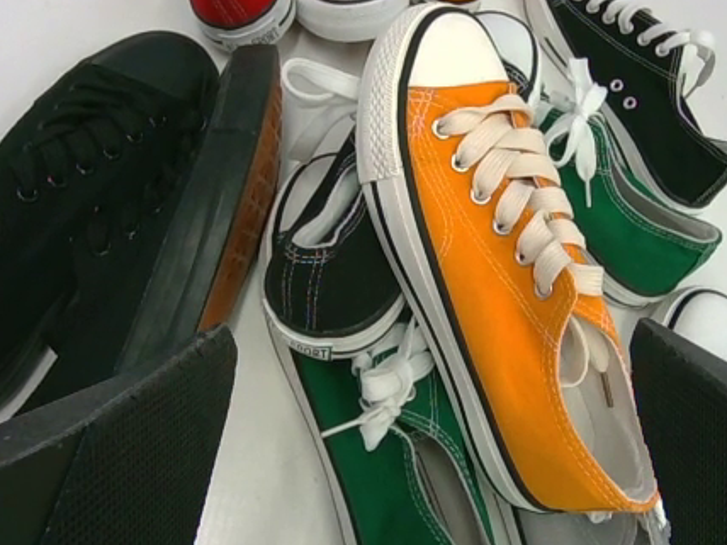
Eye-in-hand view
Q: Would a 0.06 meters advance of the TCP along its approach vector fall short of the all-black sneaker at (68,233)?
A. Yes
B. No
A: A.
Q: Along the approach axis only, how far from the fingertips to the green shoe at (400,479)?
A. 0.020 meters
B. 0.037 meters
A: B.
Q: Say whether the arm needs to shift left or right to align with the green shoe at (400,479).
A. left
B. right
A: A.
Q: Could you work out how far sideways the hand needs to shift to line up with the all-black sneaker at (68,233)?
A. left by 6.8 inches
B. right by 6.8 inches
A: A.
